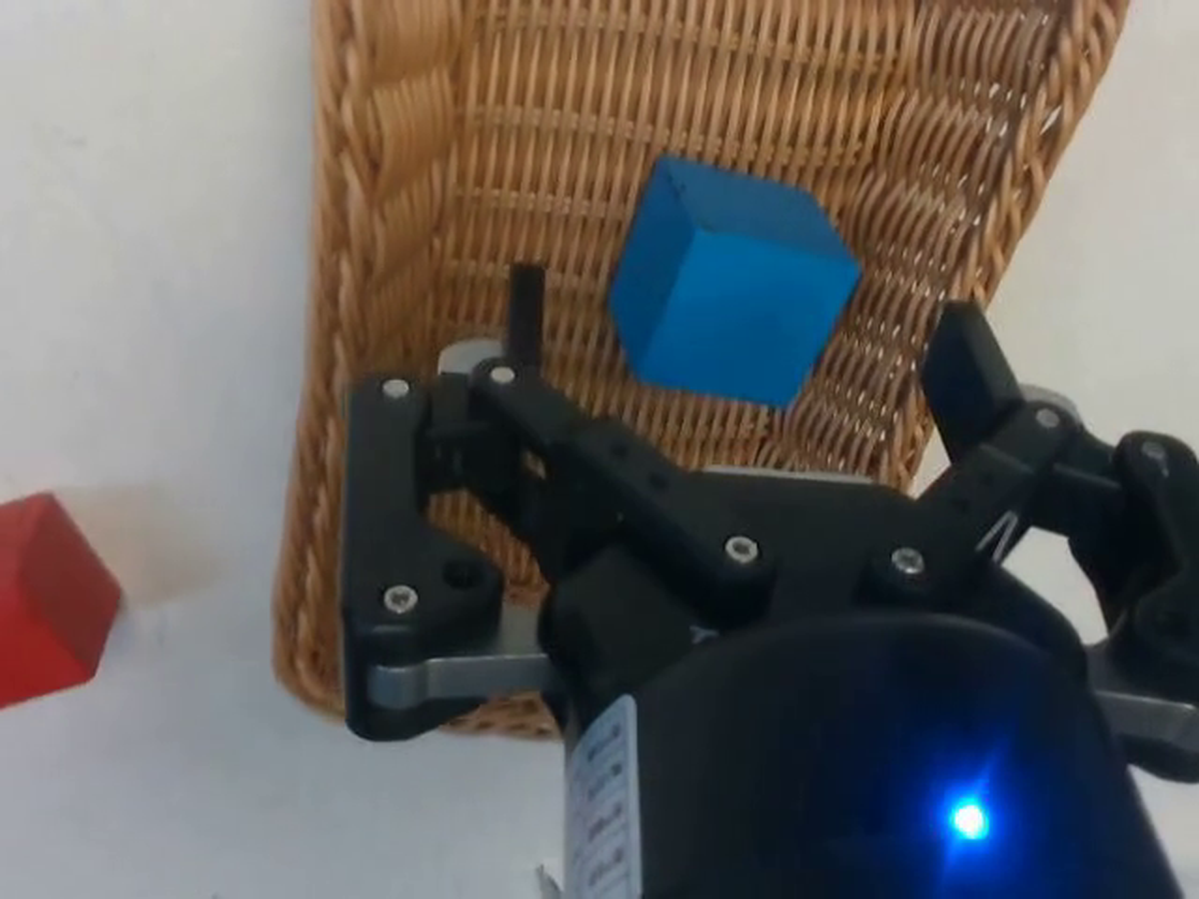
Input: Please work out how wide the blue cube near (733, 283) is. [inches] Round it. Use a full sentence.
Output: Measured across, the blue cube near (733, 283) comes to 3 inches.
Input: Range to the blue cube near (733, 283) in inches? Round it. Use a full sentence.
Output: The distance between the lens and the blue cube near (733, 283) is 12 inches.
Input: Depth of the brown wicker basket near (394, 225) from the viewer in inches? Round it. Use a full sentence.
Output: The range from the camera to the brown wicker basket near (394, 225) is 12 inches.
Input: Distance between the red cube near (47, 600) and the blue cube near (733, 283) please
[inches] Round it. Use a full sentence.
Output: distance from the red cube near (47, 600) to the blue cube near (733, 283) is roughly 10 inches
